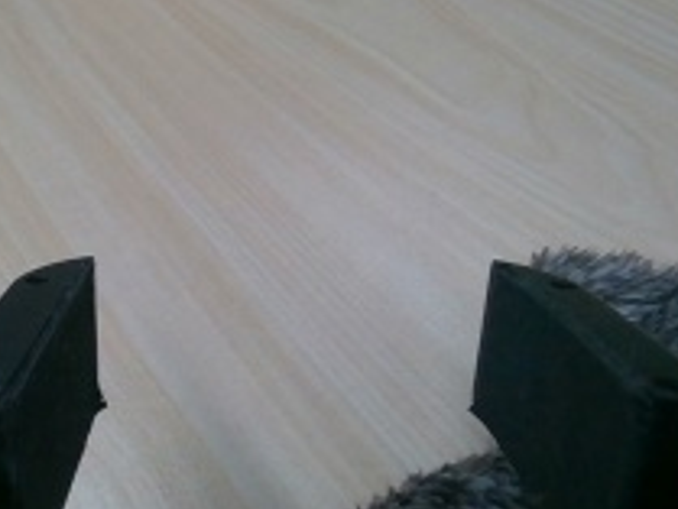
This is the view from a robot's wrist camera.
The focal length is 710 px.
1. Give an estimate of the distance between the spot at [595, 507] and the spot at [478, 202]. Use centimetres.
12.8
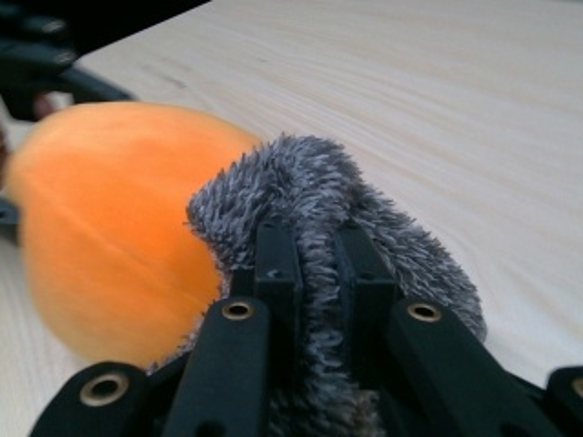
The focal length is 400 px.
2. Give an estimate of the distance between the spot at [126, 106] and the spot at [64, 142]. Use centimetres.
3.1
